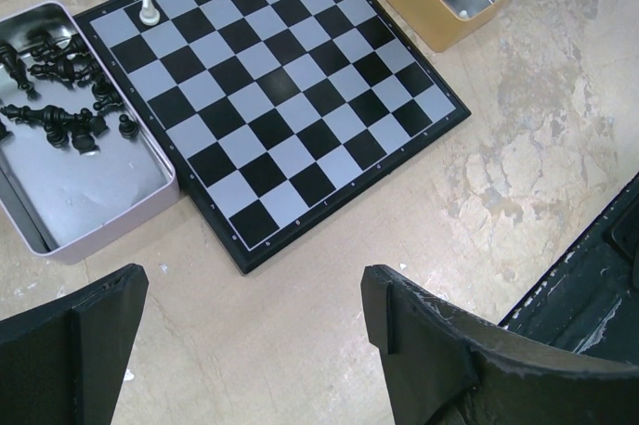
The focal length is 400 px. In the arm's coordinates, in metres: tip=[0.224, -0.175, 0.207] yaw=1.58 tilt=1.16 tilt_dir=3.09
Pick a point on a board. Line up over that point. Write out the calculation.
Board: pixel (289, 96)
Going straight down, the gripper lands at: (235, 309)
Offset right in the picture ≈ 0.042 m
Offset up in the picture ≈ 0.193 m
Picture right, in the arm's axes = (cos(yaw), sin(yaw)) = (cos(1.58), sin(1.58)) = (-0.009, 1.000)
Picture up, in the arm's axes = (-sin(yaw), cos(yaw)) = (-1.000, -0.009)
Move = offset right × picture right + offset up × picture up = 0.042 × (-0.009, 1.000) + 0.193 × (-1.000, -0.009) = (-0.193, 0.040) m
Target = tip + move = (0.224, -0.175) + (-0.193, 0.040) = (0.031, -0.135) m
Distance to move = √((-0.193)² + 0.040²) = 0.197 m
Lined up to begin with (within 0.02 m)? 0.197 ≥ 0.02, so no
